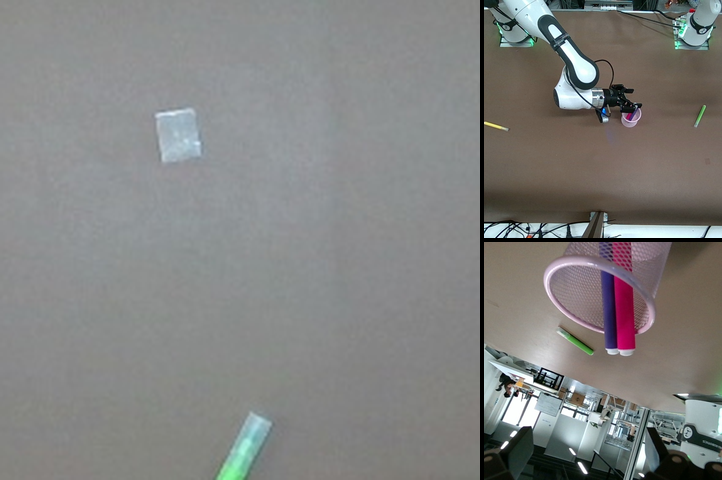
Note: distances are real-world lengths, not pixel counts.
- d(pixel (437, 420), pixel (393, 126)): 179 mm.
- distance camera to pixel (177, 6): 585 mm.
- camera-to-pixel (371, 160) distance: 583 mm.
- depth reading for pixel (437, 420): 575 mm.
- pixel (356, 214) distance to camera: 581 mm.
